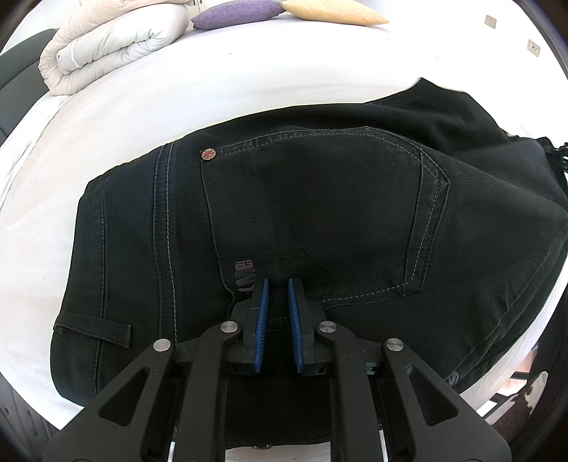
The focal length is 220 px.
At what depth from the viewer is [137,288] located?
0.12m

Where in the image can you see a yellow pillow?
[329,12]

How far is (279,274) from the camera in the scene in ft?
0.41

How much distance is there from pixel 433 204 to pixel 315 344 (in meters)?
0.12

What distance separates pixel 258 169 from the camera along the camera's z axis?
13.4 centimetres

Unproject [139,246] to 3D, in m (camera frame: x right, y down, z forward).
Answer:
(-0.102, 0.010, 0.130)

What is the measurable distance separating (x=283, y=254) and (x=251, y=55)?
15.76 inches

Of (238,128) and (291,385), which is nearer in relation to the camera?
(291,385)

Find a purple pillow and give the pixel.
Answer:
(238, 9)

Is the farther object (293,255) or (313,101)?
(313,101)

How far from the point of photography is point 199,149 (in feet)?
0.47

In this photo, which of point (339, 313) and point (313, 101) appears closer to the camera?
point (339, 313)

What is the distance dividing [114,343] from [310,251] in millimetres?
156

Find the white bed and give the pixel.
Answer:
(212, 92)

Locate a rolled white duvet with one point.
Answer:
(113,38)

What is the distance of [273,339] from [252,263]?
1.78 inches

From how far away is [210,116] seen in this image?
235 millimetres

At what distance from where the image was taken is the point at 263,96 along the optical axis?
9.57 inches

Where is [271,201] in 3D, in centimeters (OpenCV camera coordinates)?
(-0.7, -1.8, 13.0)

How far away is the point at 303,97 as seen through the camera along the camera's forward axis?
0.24 m

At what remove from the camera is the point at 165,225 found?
12.9 centimetres
